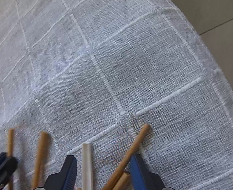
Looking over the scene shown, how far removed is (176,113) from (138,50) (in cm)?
5.6

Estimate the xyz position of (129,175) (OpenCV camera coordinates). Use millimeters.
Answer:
(10, 60, 119)

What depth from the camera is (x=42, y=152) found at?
0.492 ft

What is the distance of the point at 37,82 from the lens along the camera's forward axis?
6.63 inches

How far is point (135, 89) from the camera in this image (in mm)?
128

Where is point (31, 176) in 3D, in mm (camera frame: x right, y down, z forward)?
(-92, 87, 155)

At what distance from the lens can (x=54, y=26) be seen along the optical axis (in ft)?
0.58

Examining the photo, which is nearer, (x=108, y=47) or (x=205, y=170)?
(x=205, y=170)

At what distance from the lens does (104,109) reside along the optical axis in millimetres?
134

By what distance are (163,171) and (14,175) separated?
0.567 feet

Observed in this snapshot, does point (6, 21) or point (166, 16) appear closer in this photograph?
point (166, 16)

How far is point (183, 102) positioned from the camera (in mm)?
115

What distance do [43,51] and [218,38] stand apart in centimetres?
43.5

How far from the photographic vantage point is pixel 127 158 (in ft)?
0.39

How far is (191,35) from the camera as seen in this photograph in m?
0.12

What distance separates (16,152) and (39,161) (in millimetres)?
44

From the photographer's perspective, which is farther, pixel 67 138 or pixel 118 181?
pixel 67 138

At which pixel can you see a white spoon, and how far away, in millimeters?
(87, 170), 130 millimeters
